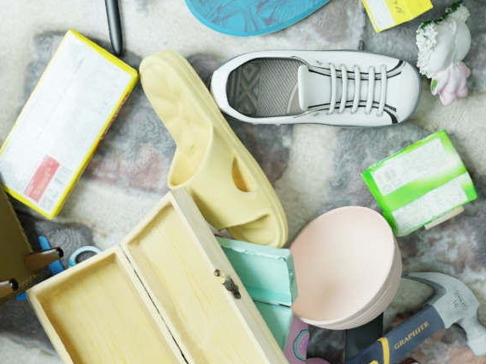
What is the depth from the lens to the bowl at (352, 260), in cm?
92.0
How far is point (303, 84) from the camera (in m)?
0.830
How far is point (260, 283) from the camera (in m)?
0.882
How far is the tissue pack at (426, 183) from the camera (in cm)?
93.6
